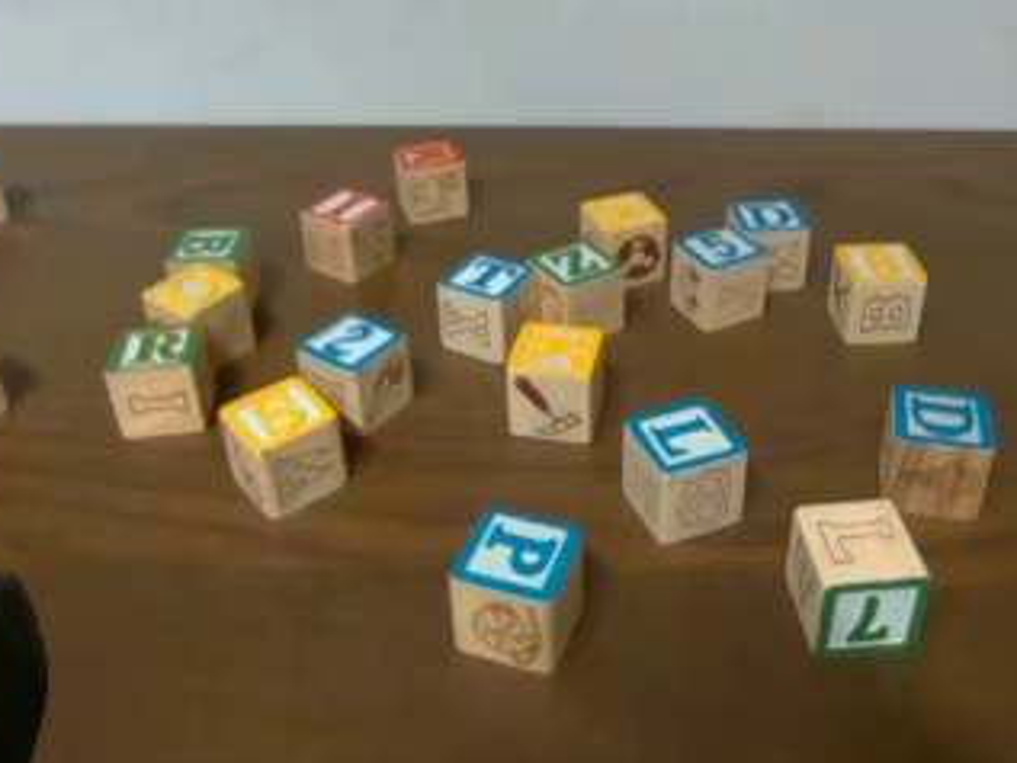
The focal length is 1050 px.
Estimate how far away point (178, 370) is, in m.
0.37
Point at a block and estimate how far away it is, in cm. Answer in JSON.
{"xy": [514, 585], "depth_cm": 28.0}
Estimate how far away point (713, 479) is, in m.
0.33
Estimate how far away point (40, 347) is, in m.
0.44
